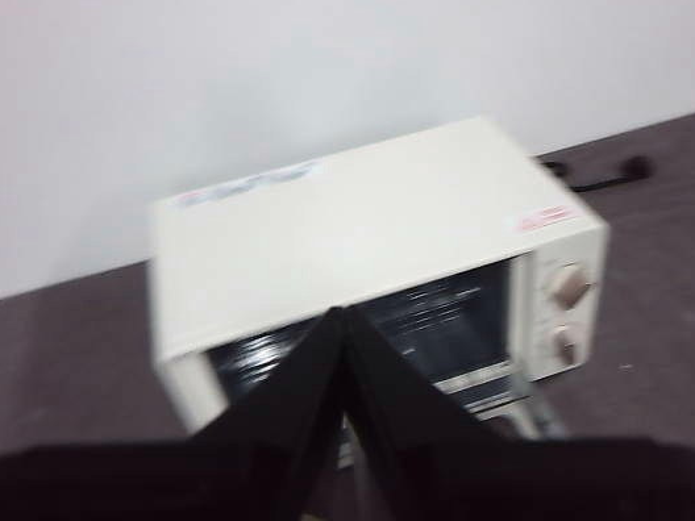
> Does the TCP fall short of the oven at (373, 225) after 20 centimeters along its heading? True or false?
true
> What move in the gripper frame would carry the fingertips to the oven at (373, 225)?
right: 2.5 centimeters, then down: 12.6 centimeters, then forward: 37.3 centimeters
